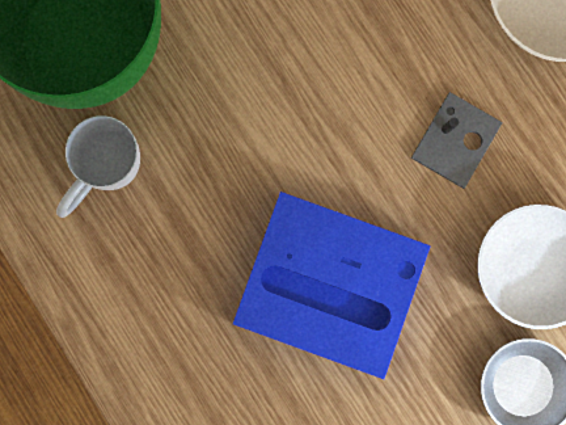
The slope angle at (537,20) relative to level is 2°.
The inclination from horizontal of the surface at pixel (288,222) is 0°.
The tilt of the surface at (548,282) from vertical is 89°.
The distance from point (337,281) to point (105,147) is 28 cm.
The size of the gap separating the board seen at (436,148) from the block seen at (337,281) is 7 cm.
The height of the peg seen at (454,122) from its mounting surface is 5 cm.
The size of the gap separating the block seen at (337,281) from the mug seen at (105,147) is 14 cm.
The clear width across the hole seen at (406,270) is 2 cm.
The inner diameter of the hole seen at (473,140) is 2 cm.
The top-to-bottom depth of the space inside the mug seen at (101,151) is 7 cm.
